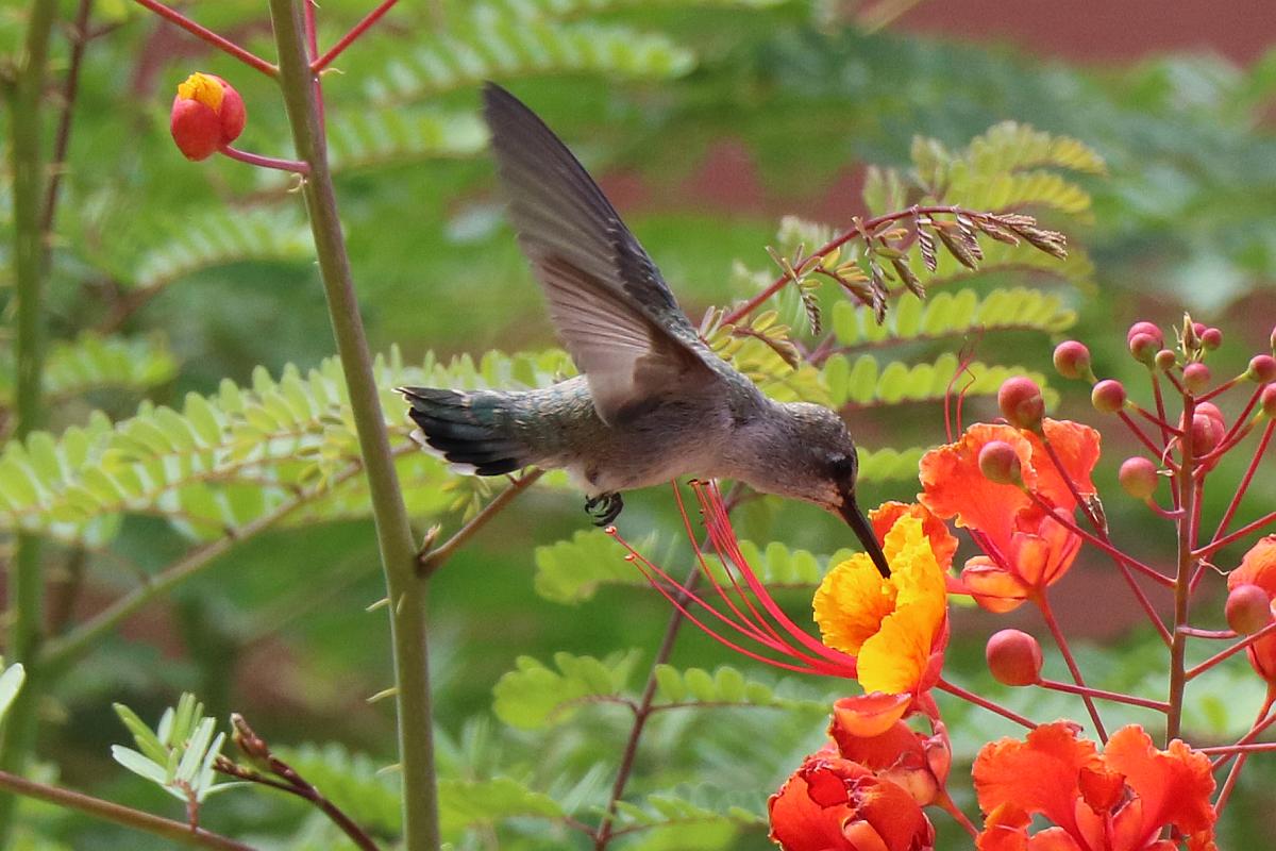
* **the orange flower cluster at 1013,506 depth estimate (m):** 0.34
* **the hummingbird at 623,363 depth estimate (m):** 0.37
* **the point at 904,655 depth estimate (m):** 0.32
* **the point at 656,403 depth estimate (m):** 0.39
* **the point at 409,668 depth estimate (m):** 0.34
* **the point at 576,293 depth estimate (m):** 0.36
